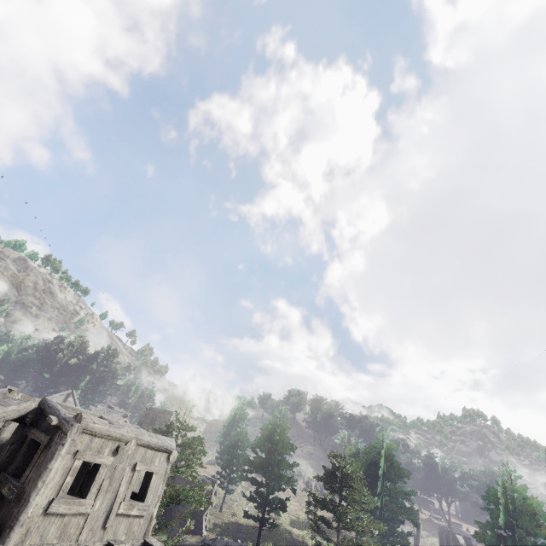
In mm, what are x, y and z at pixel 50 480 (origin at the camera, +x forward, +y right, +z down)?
(7617, -6201, 5796)

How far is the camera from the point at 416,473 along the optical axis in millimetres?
61312

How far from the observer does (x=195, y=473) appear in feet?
58.0

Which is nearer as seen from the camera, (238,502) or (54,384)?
(238,502)

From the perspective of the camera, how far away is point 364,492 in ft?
64.0

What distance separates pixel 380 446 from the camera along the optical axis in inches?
1116

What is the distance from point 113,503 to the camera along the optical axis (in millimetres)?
8969

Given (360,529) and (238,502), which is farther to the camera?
(238,502)

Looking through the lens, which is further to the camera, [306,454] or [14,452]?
[306,454]

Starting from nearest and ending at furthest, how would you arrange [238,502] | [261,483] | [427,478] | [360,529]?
[360,529], [261,483], [238,502], [427,478]

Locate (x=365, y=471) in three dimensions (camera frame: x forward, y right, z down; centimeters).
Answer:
(2759, 936, 2005)

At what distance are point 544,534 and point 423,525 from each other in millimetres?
43767

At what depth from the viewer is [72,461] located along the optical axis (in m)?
8.16

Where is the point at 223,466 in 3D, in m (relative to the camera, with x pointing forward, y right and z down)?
(31.81, -5.82, 22.52)

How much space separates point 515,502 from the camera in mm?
20828

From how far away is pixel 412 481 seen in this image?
60.8 meters

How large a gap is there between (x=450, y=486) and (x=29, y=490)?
76.8 m

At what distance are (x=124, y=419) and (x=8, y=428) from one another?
25.2m

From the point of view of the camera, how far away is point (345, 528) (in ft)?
60.5

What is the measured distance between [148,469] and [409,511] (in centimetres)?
2613

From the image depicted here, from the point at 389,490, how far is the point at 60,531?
92.7 ft

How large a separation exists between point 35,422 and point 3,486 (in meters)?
1.72

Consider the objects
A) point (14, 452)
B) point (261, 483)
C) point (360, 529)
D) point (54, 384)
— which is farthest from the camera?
point (54, 384)
